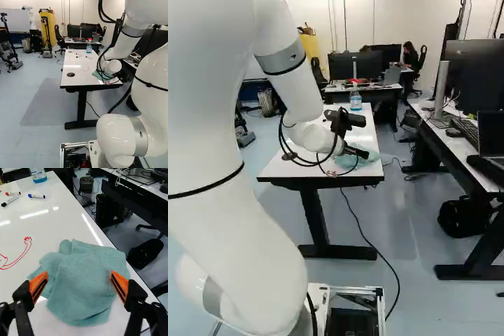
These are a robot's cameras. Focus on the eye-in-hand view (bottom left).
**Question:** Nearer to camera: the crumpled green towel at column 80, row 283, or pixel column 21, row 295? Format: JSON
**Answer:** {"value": "pixel column 21, row 295"}

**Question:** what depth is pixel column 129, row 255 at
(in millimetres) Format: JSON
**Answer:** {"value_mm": 1052}

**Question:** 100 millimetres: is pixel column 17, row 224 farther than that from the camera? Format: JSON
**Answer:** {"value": true}

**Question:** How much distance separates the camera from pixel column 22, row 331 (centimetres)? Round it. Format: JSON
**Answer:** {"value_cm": 7}

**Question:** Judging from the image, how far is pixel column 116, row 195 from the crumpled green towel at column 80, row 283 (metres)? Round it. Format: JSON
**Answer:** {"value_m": 0.85}

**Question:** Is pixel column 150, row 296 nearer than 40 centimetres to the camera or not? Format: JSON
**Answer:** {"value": true}

